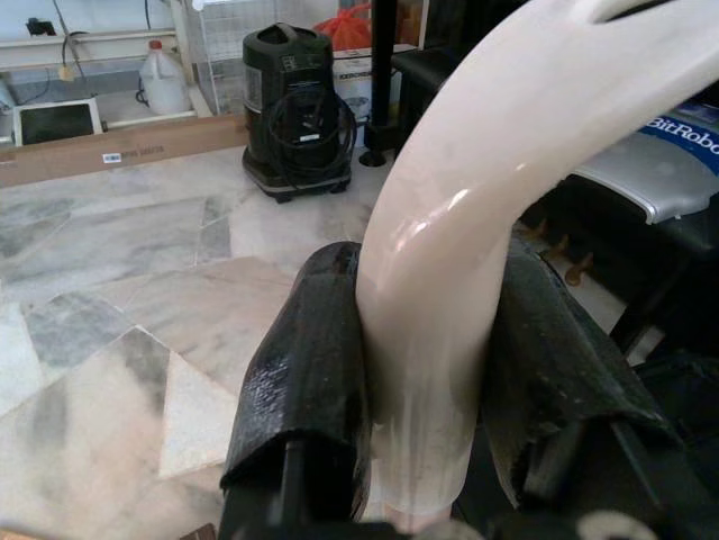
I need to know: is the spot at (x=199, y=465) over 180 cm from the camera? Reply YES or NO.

NO.

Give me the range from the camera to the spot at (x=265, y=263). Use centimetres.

The depth is 112.5 cm.

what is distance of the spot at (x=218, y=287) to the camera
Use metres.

Maybe 1.064 m.

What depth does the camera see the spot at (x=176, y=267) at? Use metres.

Close to 1.110 m.

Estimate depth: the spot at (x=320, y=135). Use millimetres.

Looks like 1205 mm.

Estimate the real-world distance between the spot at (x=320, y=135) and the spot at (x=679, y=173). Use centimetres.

Estimated: 84.8 cm.

